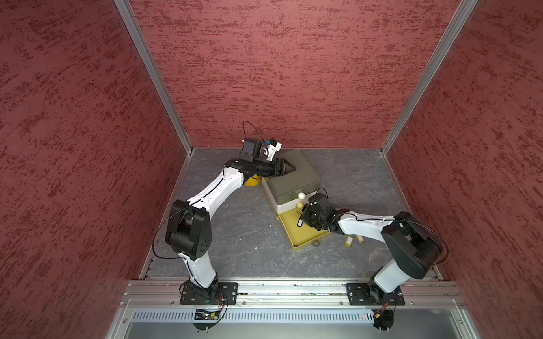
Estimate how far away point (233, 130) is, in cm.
117.0
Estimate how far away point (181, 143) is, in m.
1.20
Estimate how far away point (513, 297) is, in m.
0.59
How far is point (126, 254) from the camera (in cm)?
76.3
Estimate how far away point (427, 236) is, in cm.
48.3
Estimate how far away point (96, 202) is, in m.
0.63
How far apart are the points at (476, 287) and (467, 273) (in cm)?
4.6
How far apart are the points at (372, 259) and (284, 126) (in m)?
0.77
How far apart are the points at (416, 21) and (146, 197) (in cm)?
128.1
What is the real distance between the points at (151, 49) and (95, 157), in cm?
50.1
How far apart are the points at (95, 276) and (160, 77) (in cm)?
80.1
